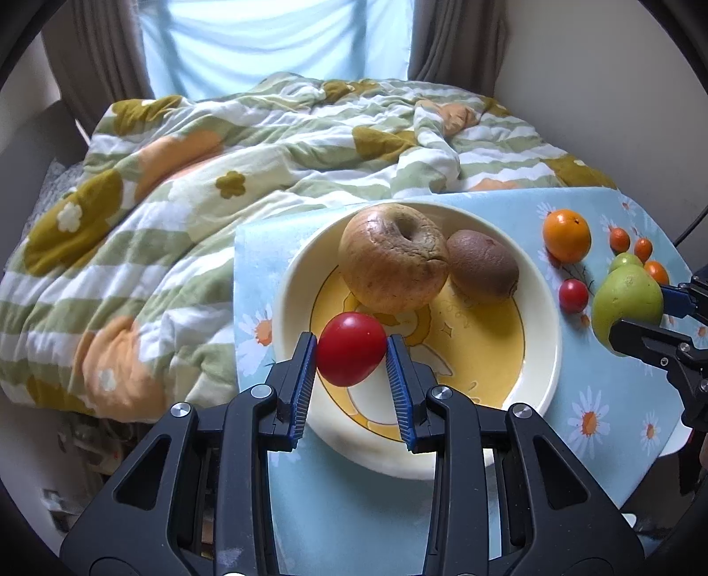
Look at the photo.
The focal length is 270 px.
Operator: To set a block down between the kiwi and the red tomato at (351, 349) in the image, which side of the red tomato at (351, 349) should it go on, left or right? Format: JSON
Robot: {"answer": "right"}
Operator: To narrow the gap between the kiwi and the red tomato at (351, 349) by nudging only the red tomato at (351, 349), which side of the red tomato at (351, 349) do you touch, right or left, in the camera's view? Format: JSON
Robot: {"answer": "left"}
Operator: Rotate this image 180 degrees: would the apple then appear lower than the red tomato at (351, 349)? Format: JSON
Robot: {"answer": "yes"}
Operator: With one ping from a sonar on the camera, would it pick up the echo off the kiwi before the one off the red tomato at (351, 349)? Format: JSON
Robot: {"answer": "no"}
